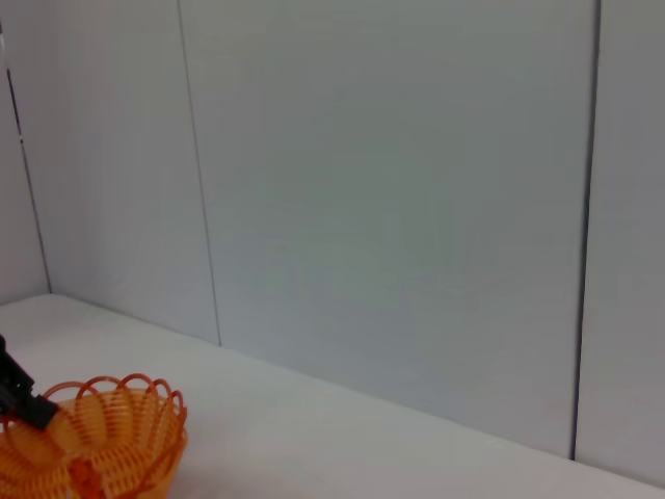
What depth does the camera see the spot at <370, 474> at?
47.3 centimetres
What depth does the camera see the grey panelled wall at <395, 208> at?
51.0 centimetres
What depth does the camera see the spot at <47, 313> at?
87.3 centimetres
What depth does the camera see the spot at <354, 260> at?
55.2 centimetres
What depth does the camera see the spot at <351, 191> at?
53.3 centimetres
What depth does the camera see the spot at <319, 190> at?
55.6 centimetres
